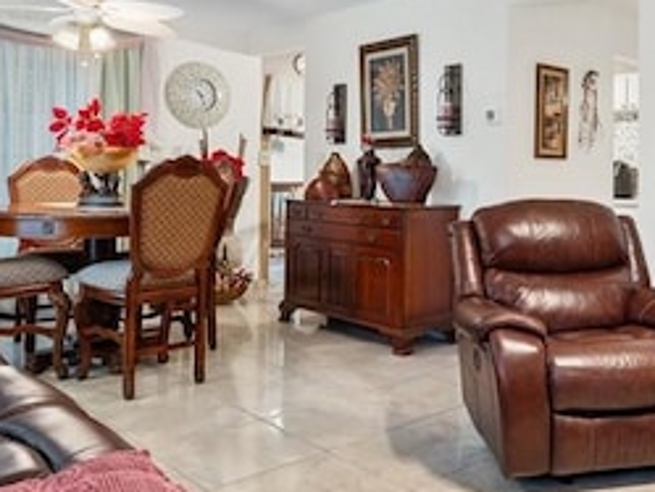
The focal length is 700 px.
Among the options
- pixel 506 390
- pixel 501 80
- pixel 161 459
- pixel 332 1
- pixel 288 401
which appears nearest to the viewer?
pixel 506 390

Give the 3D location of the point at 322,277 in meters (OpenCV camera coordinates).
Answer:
(0.02, 0.19, 4.72)

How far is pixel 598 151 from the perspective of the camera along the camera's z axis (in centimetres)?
449

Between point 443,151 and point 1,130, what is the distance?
3080 mm

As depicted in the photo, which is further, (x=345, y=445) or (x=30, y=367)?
(x=30, y=367)

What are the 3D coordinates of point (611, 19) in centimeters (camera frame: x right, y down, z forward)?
(193, -154, 434)

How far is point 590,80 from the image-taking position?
14.4 ft

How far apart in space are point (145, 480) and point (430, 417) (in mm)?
1857

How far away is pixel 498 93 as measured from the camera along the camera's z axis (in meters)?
4.12

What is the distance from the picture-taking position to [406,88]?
4.79 m

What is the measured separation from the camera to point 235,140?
256 inches

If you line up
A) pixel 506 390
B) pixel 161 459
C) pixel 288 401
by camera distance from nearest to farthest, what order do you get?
1. pixel 506 390
2. pixel 161 459
3. pixel 288 401

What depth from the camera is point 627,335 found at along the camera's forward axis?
2440 millimetres

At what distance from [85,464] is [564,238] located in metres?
2.04

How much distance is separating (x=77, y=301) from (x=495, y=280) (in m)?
2.24

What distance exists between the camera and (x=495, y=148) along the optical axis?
13.7ft

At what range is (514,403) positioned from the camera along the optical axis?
88.9 inches

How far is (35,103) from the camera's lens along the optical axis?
5487 millimetres

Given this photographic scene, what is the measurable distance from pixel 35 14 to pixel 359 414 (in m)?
3.93

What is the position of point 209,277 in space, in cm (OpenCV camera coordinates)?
(-56, 15, 386)

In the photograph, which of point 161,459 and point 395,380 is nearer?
point 161,459

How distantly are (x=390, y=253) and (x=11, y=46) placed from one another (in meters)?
3.17

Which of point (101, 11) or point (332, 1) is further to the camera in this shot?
point (332, 1)
